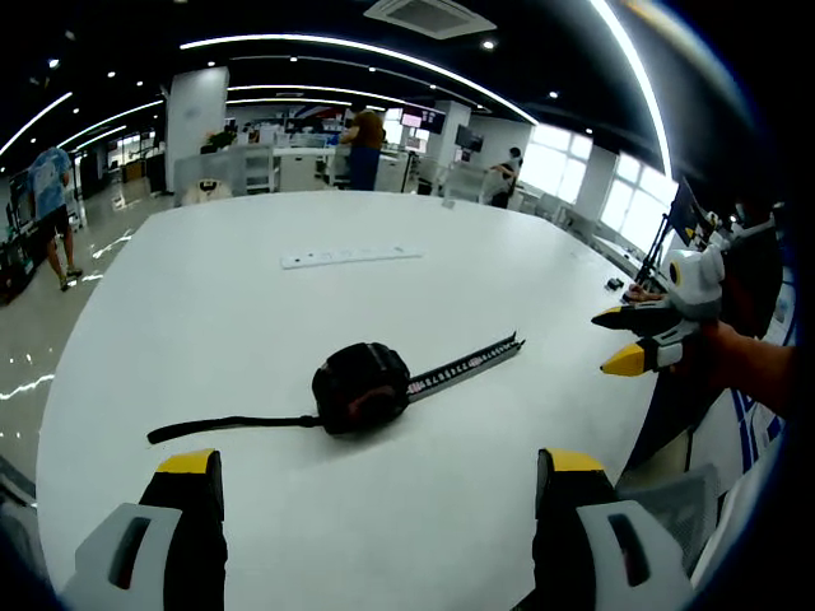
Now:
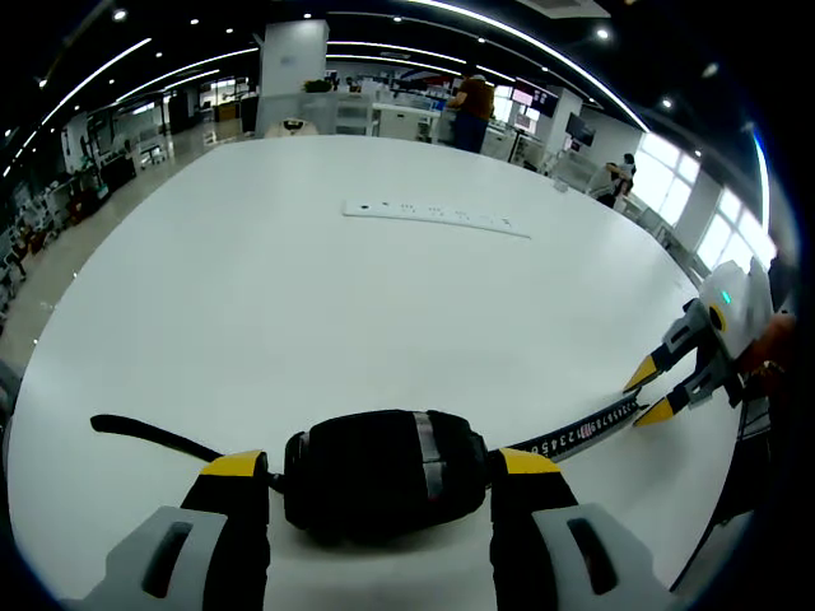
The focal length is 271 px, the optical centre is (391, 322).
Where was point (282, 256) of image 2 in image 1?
[253, 303]
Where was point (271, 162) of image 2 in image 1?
[209, 229]
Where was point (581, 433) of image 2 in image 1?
[471, 363]
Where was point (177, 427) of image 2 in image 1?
[224, 416]
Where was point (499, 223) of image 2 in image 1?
[395, 251]
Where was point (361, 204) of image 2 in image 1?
[293, 258]
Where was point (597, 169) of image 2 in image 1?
[488, 172]
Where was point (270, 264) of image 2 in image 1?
[248, 309]
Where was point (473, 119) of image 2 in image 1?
[366, 150]
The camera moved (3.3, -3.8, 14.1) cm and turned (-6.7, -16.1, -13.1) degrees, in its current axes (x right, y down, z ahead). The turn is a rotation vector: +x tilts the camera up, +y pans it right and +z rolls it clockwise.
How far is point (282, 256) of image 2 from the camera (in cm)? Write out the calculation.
Same point in image 1: (253, 303)
Lens distortion: too large to triangulate
Estimated depth ≈ 25.8 cm
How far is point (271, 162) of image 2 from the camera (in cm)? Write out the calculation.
Same point in image 1: (209, 229)
Lens distortion: too large to triangulate
Estimated depth ≈ 47.3 cm
